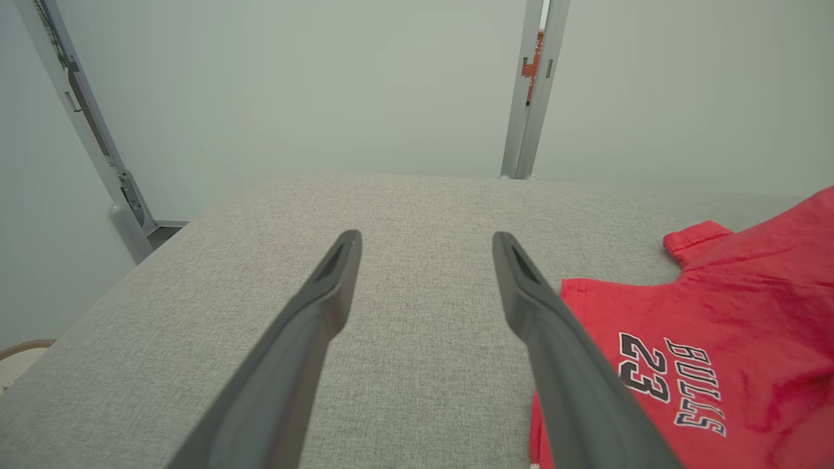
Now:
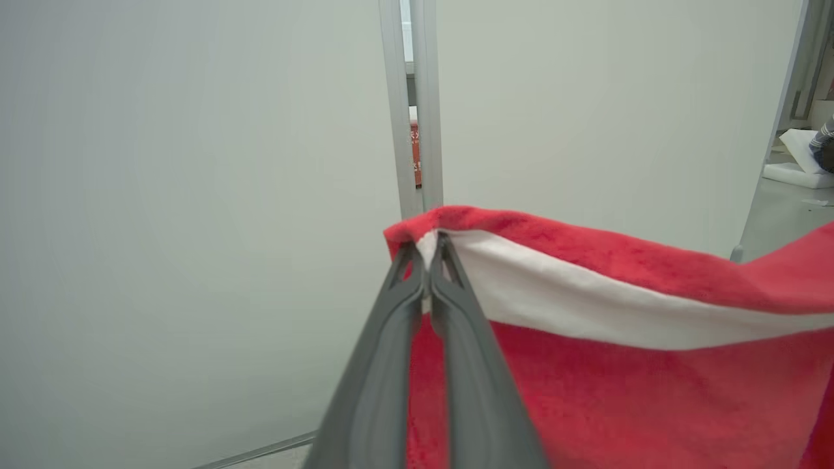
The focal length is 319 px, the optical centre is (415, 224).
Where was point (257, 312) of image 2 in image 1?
[384, 113]
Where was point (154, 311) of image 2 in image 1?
[316, 94]
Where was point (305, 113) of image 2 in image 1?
out of view
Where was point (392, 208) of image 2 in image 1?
[506, 39]
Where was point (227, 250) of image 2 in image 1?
[372, 53]
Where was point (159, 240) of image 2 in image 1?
[329, 35]
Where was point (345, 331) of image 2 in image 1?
[444, 148]
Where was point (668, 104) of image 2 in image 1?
out of view
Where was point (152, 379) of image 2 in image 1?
[304, 150]
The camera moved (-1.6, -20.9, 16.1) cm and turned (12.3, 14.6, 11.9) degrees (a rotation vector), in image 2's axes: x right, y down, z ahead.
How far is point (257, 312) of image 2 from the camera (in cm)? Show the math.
Match in image 1: (384, 113)
Lens distortion: small
Corrected for the turn = (384, 113) rotated by (-12.3, -14.6, -11.9) degrees = (286, 198)
Disparity in y = 198 - 312 = -114 px
Pixels from centre = 198 - 224 = -26 px
Depth = (focal length × move down - pixels from centre × move ahead) / disparity = (319 × (-20.9) - (-26) × 16.1) / (-114) = (-6667.1 - (-418.6)) / (-114) = -6248.5 / (-114) = 54.8 cm
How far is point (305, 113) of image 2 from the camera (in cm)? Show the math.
Match in image 1: out of view, so can't triangulate
Depth by eye ≈ 46.1 cm
